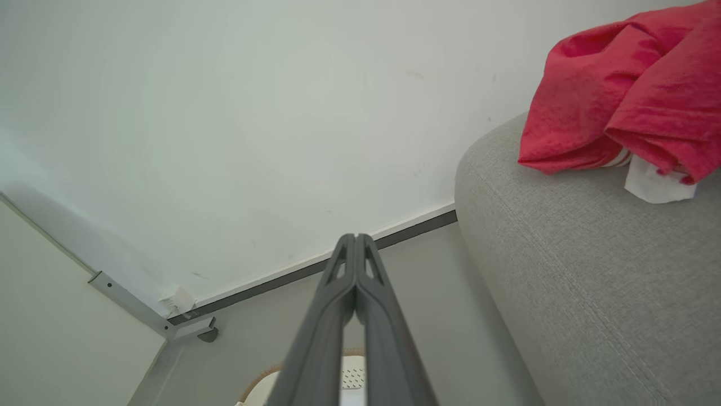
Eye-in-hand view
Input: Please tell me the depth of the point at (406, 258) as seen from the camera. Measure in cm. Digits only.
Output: 80.1
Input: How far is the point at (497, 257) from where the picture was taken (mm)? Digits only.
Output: 329
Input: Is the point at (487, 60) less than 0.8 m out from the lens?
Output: yes
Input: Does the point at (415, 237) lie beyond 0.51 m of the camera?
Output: yes
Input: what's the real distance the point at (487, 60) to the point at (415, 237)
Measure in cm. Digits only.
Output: 48.5
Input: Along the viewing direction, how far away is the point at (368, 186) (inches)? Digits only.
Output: 30.0
